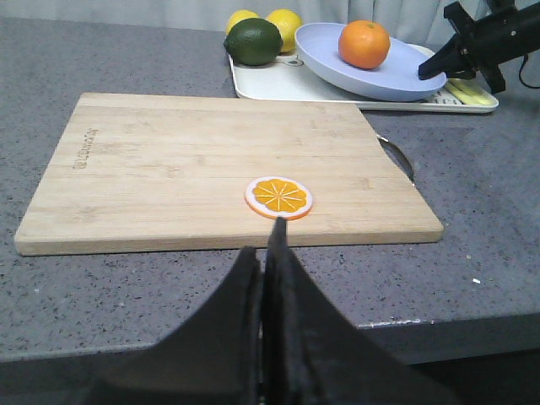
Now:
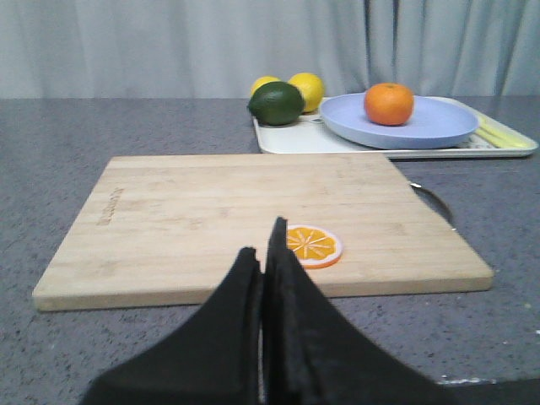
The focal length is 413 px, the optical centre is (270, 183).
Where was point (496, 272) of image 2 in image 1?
[445, 226]
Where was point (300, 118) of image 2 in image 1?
[277, 59]
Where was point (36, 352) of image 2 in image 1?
[23, 295]
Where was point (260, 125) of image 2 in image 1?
[235, 64]
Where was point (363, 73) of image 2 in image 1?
[342, 12]
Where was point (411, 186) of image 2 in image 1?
[379, 139]
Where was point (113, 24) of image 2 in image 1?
out of view
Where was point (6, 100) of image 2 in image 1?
out of view
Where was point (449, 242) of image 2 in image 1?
[408, 198]
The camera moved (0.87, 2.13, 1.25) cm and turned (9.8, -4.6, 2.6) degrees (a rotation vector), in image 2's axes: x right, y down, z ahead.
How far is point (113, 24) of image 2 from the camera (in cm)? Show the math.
In image 1: out of view, so can't triangulate
Depth by eye ≈ 71.9 cm
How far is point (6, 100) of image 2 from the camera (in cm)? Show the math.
In image 1: out of view, so can't triangulate
Depth by eye ≈ 74.6 cm
